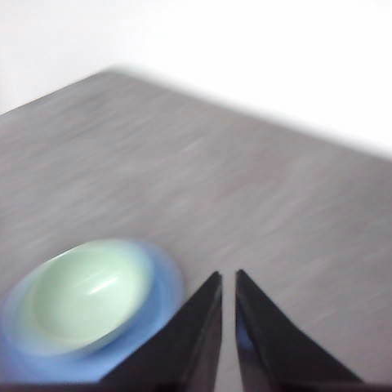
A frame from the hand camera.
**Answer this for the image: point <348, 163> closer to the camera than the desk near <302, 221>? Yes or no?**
No.

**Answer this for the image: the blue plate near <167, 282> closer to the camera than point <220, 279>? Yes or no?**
No.

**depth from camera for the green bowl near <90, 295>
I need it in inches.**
About 19.2 in.

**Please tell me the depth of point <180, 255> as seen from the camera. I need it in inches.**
About 21.5 in.

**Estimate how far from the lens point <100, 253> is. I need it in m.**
About 0.489 m.

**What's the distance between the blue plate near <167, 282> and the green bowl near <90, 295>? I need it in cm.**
About 9.8 cm.

